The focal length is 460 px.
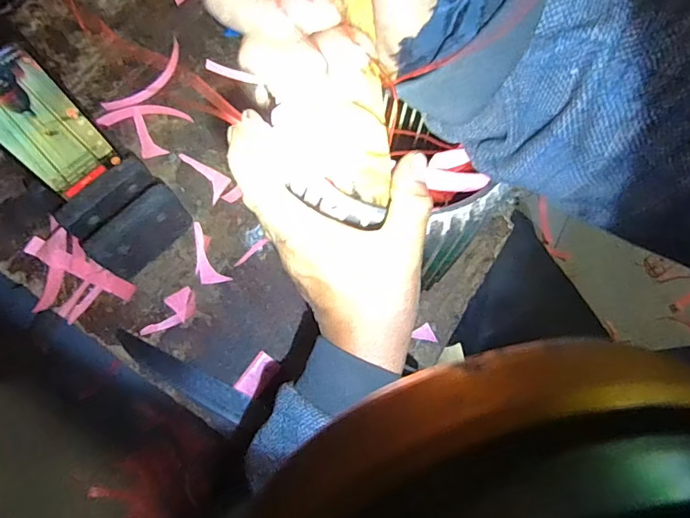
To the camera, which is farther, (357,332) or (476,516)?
(476,516)

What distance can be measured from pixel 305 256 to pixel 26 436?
111.7 cm

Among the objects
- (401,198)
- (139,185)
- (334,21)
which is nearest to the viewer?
(334,21)

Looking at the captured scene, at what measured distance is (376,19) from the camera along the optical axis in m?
0.20

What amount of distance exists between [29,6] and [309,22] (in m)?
0.65

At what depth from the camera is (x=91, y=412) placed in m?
1.07

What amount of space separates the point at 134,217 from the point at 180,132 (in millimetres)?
170

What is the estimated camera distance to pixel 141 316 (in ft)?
1.70

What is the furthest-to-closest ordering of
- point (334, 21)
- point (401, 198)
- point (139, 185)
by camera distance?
point (139, 185), point (401, 198), point (334, 21)

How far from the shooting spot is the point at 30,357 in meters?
1.04

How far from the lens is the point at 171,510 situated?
3.352 ft

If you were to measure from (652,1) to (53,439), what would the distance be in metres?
1.29

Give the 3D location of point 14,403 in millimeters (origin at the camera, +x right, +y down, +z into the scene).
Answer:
(-743, 326, 1044)

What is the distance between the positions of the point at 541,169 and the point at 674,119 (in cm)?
6.1

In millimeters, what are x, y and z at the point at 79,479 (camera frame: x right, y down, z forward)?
(-602, 500, 1051)

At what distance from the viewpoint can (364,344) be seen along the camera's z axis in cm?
28.0

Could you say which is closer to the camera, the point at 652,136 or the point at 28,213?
the point at 652,136

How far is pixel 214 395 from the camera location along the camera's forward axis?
48.9 cm

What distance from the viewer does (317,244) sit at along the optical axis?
0.28m

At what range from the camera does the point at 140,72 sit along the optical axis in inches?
23.98

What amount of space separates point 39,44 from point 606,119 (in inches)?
27.26

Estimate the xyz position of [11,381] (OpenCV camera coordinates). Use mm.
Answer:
(-742, 273, 1031)

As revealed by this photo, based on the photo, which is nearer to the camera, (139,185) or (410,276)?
(410,276)
